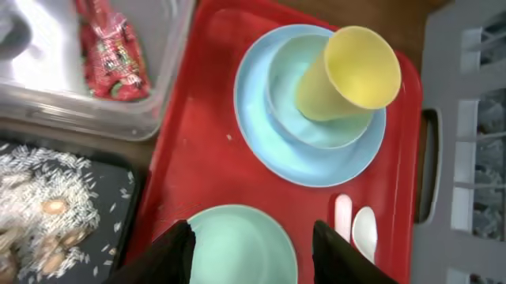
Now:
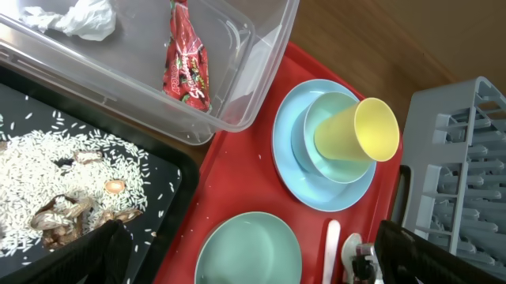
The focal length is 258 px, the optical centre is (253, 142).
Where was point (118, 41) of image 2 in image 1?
[26, 39]
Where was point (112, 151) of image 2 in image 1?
[45, 167]
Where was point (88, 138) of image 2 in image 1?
[13, 159]
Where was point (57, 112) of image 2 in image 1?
out of view
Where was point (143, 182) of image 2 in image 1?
[88, 195]
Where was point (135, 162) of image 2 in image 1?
[74, 175]
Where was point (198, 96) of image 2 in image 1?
[133, 82]
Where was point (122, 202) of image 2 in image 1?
[67, 223]
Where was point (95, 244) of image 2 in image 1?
on the gripper
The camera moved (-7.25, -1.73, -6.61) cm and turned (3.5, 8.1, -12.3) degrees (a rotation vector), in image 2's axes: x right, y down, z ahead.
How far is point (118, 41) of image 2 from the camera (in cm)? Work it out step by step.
Same point in image 1: (26, 39)
Lens distortion: small
Without the rotation = (26, 39) rotated by (-3.5, -8.1, 12.3) degrees = (-9, -11)
Shift in x = -9 - 118 = -127 px
Pixels from centre = -9 - 253 = -262 px
Depth = (focal length * move right - pixels from centre * move ahead) / shift = (258 * (-7.25) - (-262) * (-6.61)) / (-127) = (-1870.5 - 1731.82) / (-127) = -3602.32 / (-127) = 28.4 cm
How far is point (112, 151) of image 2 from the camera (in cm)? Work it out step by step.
Same point in image 1: (45, 167)
Lens distortion: small
Without the rotation = (45, 167) rotated by (-3.5, -8.1, 12.3) degrees = (-26, 132)
Shift in x = -26 - 112 = -138 px
Pixels from centre = -26 - 253 = -279 px
Depth = (focal length * move right - pixels from centre * move ahead) / shift = (258 * (-7.25) - (-279) * (-6.61)) / (-138) = (-1870.5 - 1844.19) / (-138) = -3714.69 / (-138) = 26.9 cm
